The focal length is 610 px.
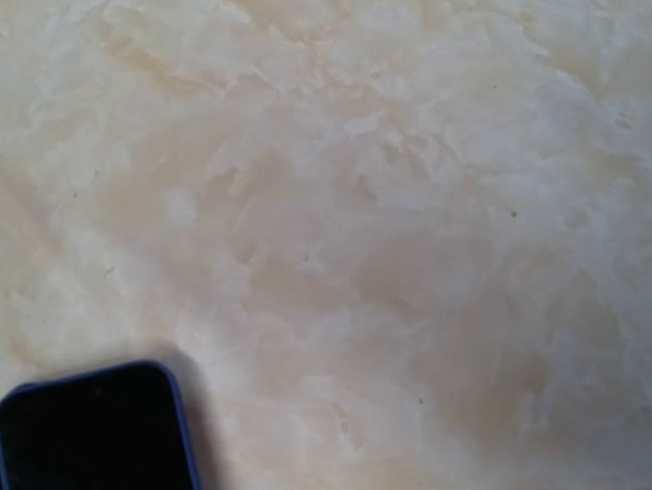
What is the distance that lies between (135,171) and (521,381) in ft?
0.561

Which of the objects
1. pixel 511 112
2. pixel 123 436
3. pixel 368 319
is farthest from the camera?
pixel 511 112

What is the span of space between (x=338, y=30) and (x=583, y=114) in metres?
0.110

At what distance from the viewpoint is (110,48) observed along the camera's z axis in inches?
10.12

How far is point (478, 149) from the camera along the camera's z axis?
240 mm

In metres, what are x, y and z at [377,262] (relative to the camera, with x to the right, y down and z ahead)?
(0.020, 0.006, 0.229)

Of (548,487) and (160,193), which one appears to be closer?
(548,487)

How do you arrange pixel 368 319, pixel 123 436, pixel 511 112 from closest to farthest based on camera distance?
pixel 123 436 → pixel 368 319 → pixel 511 112

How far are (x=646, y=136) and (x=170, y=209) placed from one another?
7.88 inches

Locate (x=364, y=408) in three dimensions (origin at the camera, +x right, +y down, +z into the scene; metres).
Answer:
(0.014, 0.058, 0.214)

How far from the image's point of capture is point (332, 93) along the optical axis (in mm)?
248

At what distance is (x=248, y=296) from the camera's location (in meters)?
0.226

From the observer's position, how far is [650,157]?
238 millimetres

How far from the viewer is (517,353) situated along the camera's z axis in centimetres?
21.8

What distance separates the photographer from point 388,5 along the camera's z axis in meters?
0.259

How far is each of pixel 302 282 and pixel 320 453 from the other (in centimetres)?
6.3

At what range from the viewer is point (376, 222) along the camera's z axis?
0.233 meters

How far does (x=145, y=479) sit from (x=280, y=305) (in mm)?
79

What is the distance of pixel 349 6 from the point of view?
26.0 cm

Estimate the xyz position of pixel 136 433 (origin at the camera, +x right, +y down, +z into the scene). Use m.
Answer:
(-0.065, 0.065, 0.198)

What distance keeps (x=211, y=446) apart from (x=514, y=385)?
0.112 metres

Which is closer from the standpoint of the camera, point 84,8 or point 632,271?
point 632,271

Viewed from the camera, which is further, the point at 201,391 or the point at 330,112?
the point at 330,112
